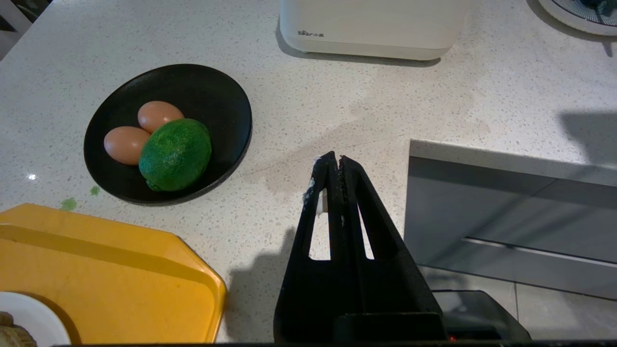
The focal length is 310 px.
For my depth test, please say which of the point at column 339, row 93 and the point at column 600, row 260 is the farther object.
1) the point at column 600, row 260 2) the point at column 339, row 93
1
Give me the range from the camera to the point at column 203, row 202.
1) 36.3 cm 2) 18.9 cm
1
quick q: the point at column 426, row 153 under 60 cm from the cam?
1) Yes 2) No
1
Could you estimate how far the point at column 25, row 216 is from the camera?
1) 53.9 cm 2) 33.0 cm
2
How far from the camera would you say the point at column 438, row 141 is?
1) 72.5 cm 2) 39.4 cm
2
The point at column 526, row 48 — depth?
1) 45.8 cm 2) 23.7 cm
1
